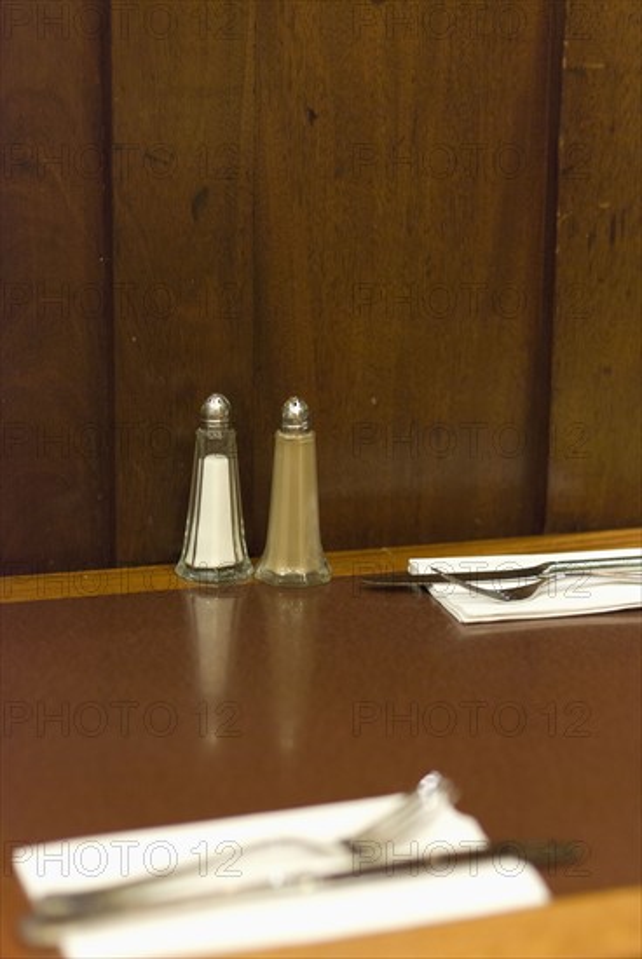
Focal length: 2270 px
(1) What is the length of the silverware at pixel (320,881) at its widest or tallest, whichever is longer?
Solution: Roughly 224 mm.
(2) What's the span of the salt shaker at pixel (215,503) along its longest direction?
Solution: Around 100 mm long.
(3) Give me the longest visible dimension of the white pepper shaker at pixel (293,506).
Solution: My estimate is 99 mm.
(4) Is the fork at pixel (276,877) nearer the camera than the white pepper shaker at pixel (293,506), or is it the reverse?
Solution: The fork.
